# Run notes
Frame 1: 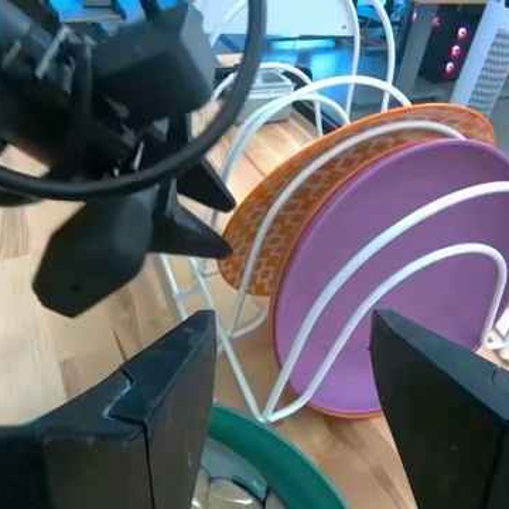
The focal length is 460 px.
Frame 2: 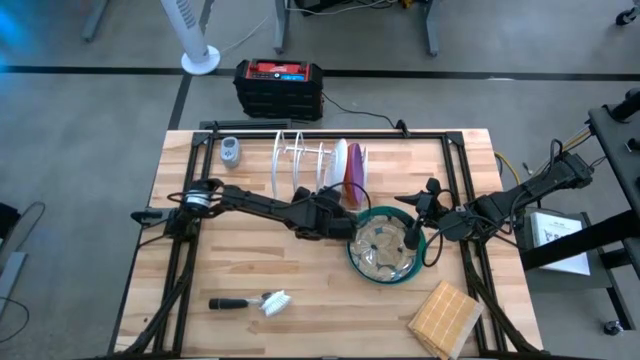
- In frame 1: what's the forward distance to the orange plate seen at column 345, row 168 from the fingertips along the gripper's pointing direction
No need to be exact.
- 16 cm.
